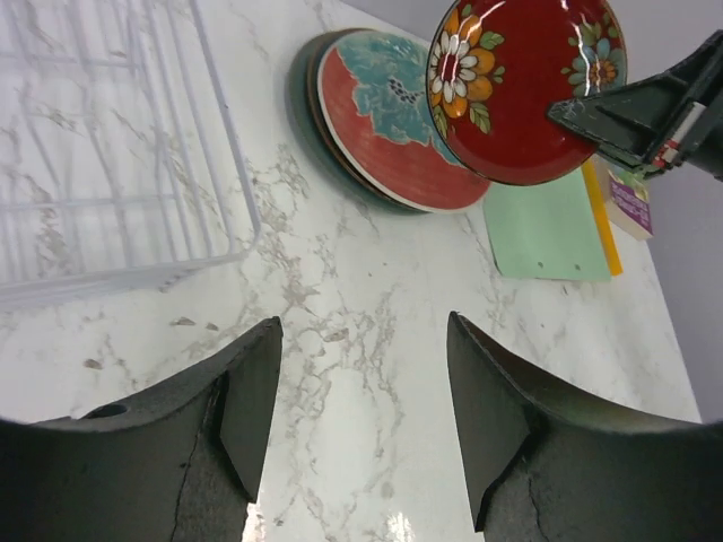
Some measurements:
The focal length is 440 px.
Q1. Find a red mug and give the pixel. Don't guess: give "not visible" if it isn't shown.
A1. not visible

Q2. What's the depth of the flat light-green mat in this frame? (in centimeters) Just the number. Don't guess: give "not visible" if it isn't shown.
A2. 59.1

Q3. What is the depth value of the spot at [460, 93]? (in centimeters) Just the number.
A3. 34.0

